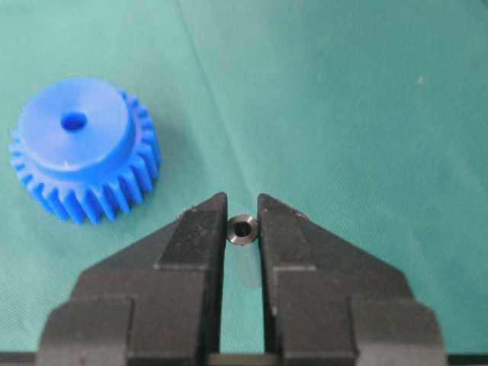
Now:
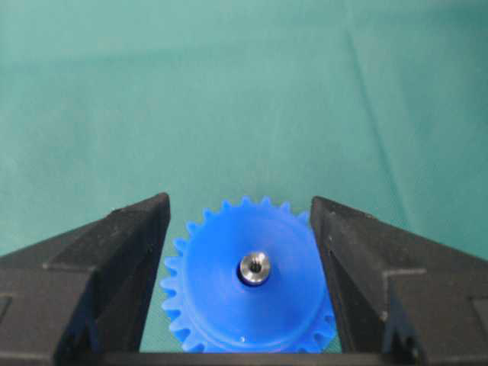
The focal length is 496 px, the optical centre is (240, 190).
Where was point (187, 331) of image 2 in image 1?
[33, 179]
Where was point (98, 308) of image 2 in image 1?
on the gripper
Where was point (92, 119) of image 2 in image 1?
out of view
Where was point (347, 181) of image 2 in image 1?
[168, 77]
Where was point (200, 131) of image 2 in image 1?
[50, 55]
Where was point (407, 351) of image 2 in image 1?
on the gripper
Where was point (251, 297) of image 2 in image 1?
[73, 140]
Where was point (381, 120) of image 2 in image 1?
[195, 32]
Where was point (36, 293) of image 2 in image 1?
on the gripper
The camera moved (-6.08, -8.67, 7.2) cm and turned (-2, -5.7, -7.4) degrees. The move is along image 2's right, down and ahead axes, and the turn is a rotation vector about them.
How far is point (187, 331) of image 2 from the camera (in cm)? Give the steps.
Same point in image 1: (33, 179)
Lens distortion: small
With the camera's turn undone = (33, 179) rotated by (2, 5.7, 7.4) degrees = (92, 140)
Disparity in y = 140 - 331 = -191 px
Pixels from centre = 140 - 190 = -50 px
Depth = (focal length * move down - pixels from centre * move ahead) / disparity = (496 * (-8.67) - (-50) * 7.2) / (-191) = (-4300.32 - (-360)) / (-191) = -3940.32 / (-191) = 20.6 cm
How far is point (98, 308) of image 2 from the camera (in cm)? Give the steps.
Same point in image 1: it moves with the camera, so can't triangulate
Depth by eye ≈ 9.2 cm
